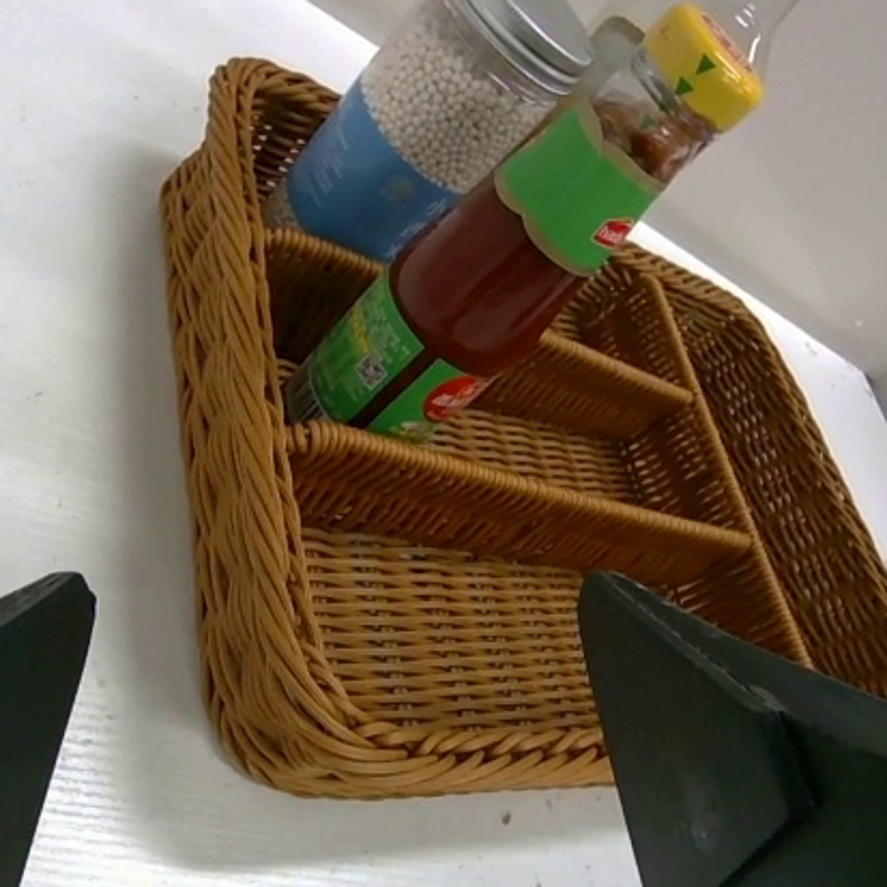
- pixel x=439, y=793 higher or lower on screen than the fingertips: lower
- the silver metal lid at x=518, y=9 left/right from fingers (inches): right 2.1
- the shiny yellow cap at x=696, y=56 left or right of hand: right
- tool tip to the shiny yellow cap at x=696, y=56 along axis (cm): 12.9
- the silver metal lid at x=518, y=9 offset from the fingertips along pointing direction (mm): 198
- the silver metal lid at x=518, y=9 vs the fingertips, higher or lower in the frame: higher
